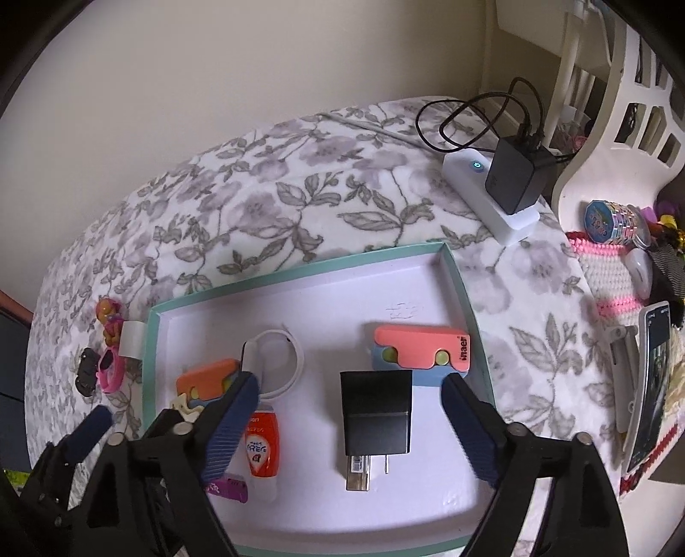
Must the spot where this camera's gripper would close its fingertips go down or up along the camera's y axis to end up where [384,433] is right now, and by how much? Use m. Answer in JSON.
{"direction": "down", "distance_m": 0.038}

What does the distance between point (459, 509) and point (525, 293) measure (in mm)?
194

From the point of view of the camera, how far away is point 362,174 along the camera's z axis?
0.275m

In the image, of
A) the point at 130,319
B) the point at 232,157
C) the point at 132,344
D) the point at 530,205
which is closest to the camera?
the point at 530,205

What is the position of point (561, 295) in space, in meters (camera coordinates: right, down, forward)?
(0.208, -0.006, 0.194)

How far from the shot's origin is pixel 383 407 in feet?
0.462

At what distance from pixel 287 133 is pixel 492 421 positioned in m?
0.434

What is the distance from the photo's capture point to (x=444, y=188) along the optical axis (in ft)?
0.845

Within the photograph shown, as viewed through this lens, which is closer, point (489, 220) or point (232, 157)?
point (489, 220)

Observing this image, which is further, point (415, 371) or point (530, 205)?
point (530, 205)

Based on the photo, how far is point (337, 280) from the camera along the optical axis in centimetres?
22.9

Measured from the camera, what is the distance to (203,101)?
0.996 feet

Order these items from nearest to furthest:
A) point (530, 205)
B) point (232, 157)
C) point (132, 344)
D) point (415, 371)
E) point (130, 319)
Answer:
point (415, 371) < point (530, 205) < point (132, 344) < point (130, 319) < point (232, 157)

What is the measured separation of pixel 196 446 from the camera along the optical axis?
0.203ft

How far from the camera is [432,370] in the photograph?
0.172 metres

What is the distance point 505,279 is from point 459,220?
7.7cm

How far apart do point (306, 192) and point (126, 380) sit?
1.056 feet

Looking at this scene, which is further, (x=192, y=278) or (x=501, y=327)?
(x=192, y=278)

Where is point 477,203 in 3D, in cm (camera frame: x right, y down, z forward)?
(13.1, -9.9, 23.0)

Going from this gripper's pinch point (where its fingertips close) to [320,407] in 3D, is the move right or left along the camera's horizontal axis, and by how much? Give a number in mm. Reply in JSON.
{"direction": "left", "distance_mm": 22}

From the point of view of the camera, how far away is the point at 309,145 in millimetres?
321

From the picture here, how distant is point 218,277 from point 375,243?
0.546 feet

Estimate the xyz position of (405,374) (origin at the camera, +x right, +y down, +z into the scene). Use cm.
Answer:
(3.3, 4.2, 14.5)

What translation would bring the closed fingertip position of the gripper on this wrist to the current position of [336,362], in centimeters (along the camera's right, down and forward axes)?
(-1.0, 1.1, 7.5)

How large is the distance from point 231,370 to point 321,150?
291mm

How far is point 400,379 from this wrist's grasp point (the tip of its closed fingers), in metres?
0.034

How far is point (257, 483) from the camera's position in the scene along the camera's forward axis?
0.518 feet
